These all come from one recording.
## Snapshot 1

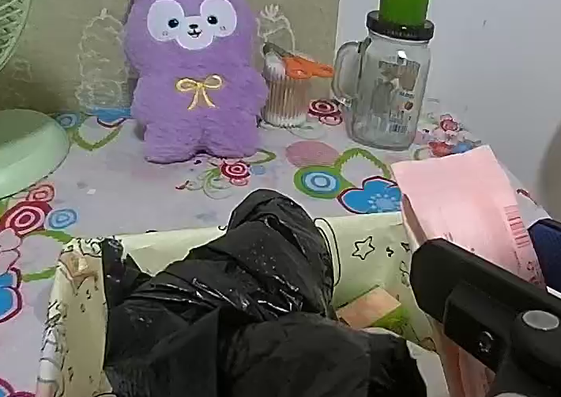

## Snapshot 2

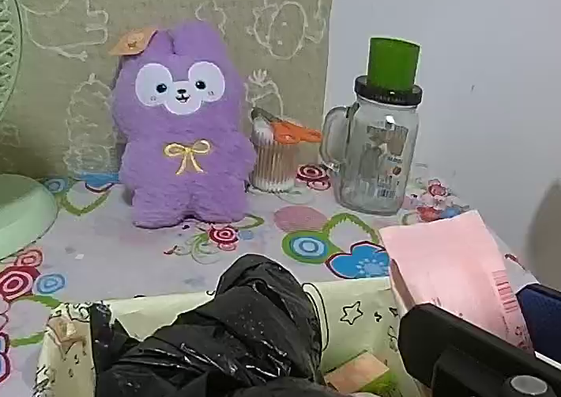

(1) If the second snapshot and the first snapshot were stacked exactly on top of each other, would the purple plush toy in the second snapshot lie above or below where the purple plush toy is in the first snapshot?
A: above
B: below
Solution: B
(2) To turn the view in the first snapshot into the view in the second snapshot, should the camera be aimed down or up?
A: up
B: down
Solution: A
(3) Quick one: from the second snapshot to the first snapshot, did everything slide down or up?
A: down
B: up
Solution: B
